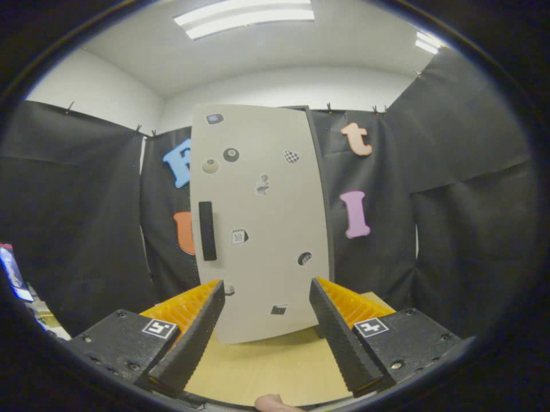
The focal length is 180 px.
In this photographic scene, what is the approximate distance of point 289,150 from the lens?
0.483m

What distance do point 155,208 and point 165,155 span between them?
0.440 metres

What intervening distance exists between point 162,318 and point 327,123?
50.99 inches

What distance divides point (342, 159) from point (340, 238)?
1.763ft

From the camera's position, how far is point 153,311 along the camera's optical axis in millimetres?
75

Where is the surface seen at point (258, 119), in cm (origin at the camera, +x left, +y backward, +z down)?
(4.3, -46.3, -27.7)

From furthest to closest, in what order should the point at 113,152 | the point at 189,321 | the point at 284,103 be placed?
the point at 284,103 → the point at 113,152 → the point at 189,321

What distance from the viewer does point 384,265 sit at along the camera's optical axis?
93.8 cm

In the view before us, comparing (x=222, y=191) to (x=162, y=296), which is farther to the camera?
(x=162, y=296)

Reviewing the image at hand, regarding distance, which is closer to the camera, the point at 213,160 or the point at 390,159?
the point at 213,160

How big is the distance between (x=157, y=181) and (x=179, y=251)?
1.838 feet

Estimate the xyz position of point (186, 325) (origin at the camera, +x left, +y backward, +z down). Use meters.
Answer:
(0.048, -0.073, 0.078)

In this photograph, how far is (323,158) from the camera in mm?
1049

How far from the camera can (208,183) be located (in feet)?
1.285

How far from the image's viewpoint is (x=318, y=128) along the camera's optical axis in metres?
1.070

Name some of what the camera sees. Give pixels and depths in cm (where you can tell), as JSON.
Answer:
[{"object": "shoe cabinet", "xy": [262, 223], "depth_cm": 42.8}, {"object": "black vertical handle", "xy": [207, 230]}, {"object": "light wooden tabletop", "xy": [268, 366]}]

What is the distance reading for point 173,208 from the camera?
1.055m

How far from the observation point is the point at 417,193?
2.857 feet
